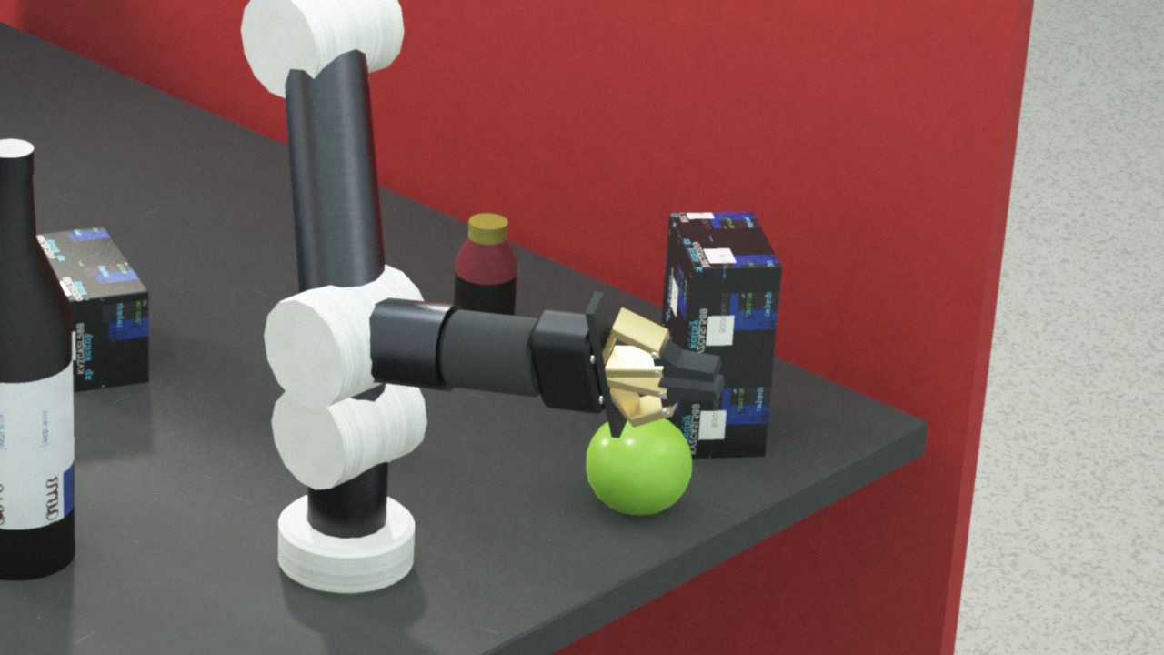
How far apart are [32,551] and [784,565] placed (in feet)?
2.408

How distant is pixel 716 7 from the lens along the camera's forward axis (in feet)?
8.455

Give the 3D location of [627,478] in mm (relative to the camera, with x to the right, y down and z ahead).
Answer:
(32, 106, 2306)

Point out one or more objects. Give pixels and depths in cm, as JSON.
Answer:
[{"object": "bottle", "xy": [486, 267], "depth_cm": 252.7}]

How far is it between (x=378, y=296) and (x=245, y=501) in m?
0.353

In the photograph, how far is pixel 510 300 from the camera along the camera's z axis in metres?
2.549

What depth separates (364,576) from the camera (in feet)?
7.272

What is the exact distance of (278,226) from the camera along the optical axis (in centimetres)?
275.7

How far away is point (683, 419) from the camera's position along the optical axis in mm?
2410

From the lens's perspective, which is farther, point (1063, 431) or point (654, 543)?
point (1063, 431)

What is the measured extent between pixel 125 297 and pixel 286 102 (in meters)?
0.408

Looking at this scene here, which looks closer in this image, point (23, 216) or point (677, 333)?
point (23, 216)

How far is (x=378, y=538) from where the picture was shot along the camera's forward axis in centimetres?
222.6

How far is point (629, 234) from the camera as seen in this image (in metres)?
2.716

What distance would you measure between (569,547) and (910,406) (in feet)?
1.264

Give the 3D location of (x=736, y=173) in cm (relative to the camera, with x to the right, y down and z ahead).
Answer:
(12.3, -12.3, 261.5)

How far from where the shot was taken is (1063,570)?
13.831ft

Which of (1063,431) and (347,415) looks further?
(1063,431)
